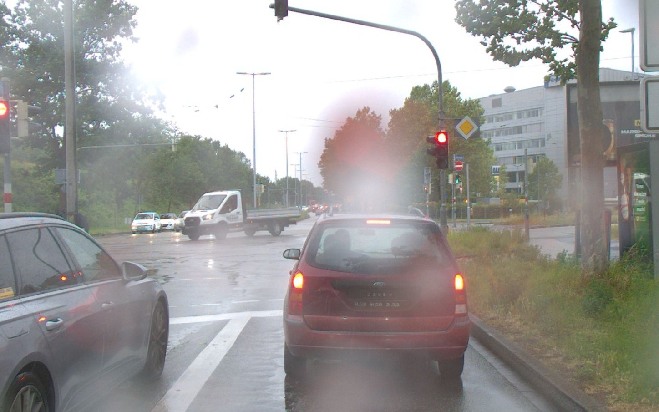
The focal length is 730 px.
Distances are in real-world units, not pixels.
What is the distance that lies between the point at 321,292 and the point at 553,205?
98.8 inches

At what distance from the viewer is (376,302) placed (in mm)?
6052

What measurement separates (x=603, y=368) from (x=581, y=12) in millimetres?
3212

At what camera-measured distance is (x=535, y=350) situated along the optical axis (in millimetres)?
7363

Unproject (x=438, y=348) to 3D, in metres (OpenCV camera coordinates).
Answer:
(0.90, 1.11, 6.01)

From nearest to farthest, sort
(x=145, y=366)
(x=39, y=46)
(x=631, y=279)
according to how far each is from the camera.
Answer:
(x=145, y=366) < (x=631, y=279) < (x=39, y=46)

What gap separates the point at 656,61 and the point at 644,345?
2.52m

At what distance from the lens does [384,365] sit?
600 centimetres

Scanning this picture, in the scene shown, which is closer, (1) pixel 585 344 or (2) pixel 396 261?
(2) pixel 396 261

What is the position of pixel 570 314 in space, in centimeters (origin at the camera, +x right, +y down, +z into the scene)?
(283, 122, 857)

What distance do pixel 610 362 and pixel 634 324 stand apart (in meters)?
2.08

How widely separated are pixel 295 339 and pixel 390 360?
797 millimetres

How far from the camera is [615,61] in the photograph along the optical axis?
691cm

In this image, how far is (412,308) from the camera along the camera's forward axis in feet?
19.9

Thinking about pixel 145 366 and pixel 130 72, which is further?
pixel 130 72

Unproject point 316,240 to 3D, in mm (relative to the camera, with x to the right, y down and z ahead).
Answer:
(-114, 272, 6160)

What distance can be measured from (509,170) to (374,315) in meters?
2.22

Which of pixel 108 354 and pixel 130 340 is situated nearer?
pixel 108 354

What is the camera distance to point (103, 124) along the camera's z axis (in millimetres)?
61386

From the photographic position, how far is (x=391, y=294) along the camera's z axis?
19.9ft

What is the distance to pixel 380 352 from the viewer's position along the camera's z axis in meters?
6.02

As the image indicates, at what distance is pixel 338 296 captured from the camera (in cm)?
607

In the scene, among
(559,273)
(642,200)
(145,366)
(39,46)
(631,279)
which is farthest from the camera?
(39,46)
